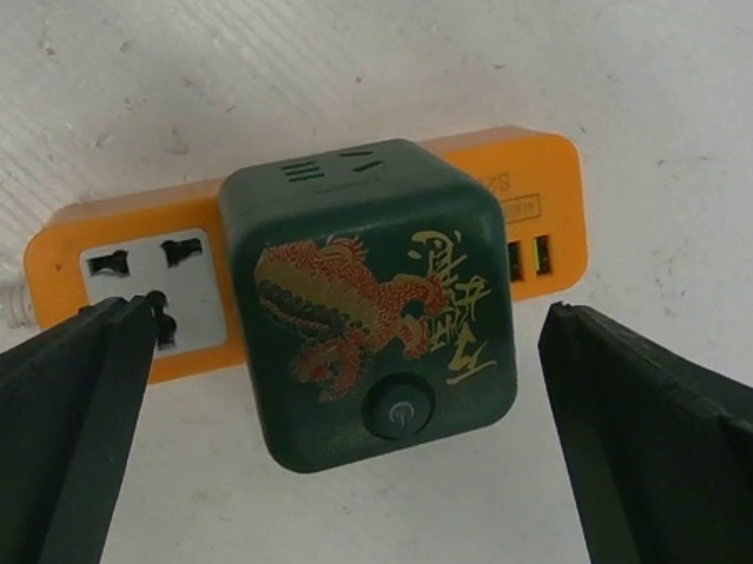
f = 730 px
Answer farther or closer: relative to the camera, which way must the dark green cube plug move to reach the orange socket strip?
Farther.
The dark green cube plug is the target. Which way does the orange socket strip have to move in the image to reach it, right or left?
Left.
